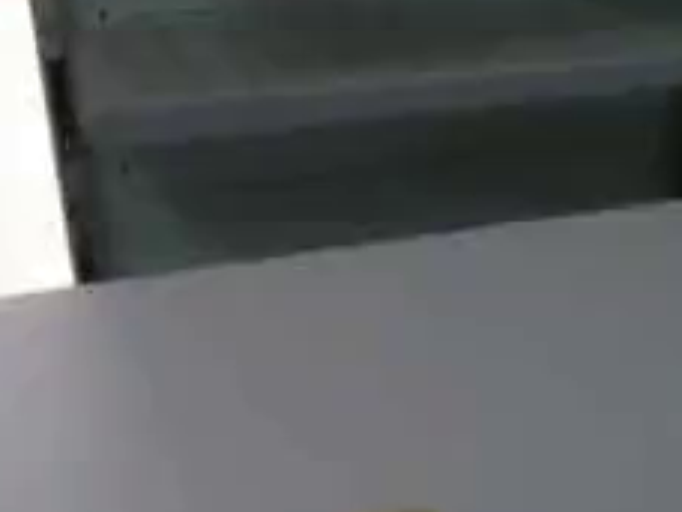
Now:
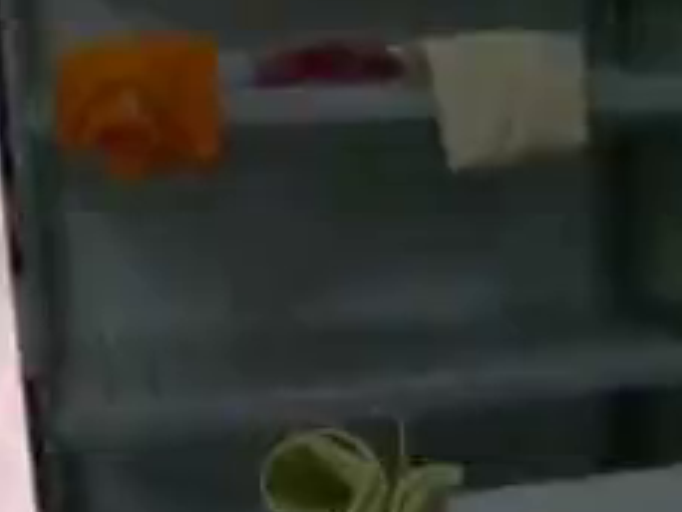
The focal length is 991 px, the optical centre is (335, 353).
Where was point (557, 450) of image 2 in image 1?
[620, 157]
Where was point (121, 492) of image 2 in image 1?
[136, 204]
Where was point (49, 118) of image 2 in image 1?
out of view
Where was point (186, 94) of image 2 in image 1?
out of view
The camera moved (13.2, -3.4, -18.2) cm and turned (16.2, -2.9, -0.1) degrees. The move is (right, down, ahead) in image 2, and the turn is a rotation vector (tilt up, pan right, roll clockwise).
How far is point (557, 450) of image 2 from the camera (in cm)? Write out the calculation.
Match in image 1: (620, 157)
Lens distortion: small
Corrected for the turn = (620, 157) rotated by (-16.2, 2.9, 0.1) degrees = (671, 440)
Parallax in x = 671 - 557 = 114 px
Pixels from centre = 671 - 335 = 336 px
Depth = (focal length * move right - pixels from centre * move ahead) / parallax = (991 * 13.2 - 336 * (-18.2)) / 114 = (13081.2 - (-6115.2)) / 114 = 19196.4 / 114 = 168.4 cm
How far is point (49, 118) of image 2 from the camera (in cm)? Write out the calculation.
Match in image 1: out of view, so can't triangulate
Depth by eye ~ 110.2 cm
